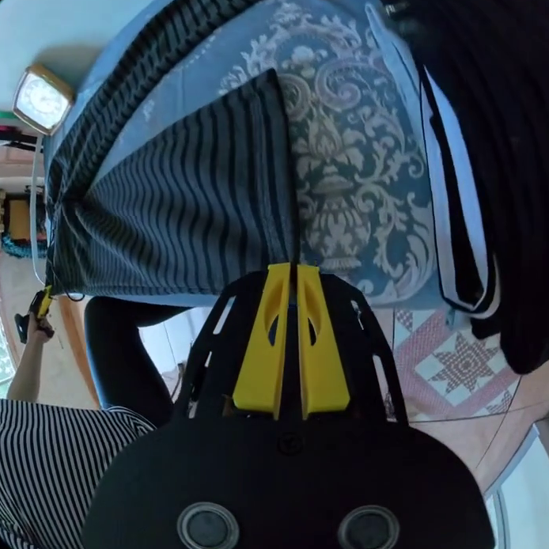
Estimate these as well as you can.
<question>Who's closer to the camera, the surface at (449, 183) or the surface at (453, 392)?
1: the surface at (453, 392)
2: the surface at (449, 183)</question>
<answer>2: the surface at (449, 183)</answer>
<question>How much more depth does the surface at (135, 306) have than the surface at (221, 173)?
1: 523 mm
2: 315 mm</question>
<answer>2: 315 mm</answer>
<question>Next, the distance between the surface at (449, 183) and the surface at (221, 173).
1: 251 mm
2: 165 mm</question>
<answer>1: 251 mm</answer>
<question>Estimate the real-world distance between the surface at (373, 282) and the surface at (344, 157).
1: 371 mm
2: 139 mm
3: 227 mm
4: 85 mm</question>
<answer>2: 139 mm</answer>
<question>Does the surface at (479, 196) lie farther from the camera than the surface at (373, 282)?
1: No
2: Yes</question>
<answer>1: No</answer>
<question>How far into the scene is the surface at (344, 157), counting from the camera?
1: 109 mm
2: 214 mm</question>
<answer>2: 214 mm</answer>
